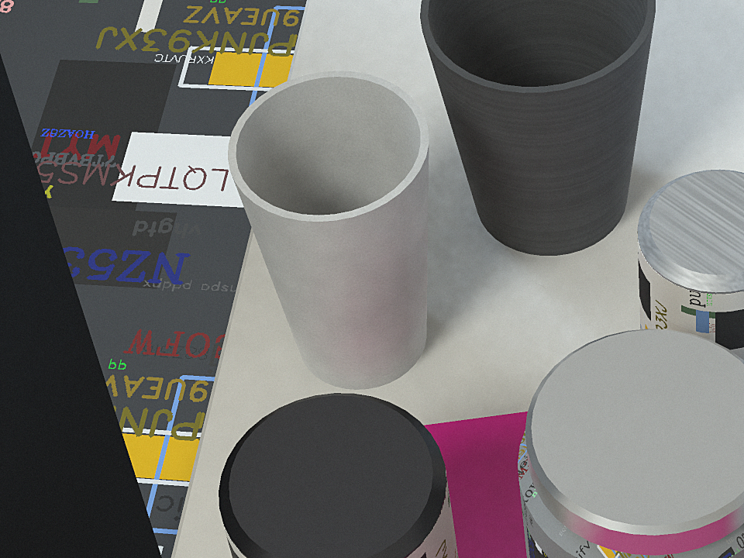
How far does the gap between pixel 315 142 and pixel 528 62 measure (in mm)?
113

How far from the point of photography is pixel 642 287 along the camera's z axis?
80.9 cm

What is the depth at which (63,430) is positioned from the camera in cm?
137.4

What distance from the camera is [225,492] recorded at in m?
0.776

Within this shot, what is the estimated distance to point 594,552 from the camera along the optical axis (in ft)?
2.385

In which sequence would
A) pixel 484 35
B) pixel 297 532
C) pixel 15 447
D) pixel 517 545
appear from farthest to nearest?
pixel 15 447, pixel 484 35, pixel 517 545, pixel 297 532

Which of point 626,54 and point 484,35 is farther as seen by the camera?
point 484,35

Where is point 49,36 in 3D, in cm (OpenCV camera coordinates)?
(-26.4, -19.9, 197.4)

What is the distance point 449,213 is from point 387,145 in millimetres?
94

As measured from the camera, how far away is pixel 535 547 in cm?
75.5

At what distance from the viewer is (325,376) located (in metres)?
0.933

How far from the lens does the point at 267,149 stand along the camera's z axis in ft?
2.928

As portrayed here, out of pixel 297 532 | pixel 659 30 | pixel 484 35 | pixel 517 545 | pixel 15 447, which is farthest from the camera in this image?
pixel 15 447

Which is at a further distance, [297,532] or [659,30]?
[659,30]

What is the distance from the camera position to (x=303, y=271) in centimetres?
87.0

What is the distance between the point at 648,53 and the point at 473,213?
0.118m

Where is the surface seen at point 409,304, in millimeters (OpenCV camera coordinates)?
(14, 10, 904)

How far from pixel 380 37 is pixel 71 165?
2.819 feet

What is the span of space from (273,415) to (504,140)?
17.0 centimetres

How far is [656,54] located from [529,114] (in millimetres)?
162

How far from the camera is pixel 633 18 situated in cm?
92.3

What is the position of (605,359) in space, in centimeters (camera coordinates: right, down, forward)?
(7.3, 2.5, 75.1)

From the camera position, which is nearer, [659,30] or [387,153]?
[387,153]
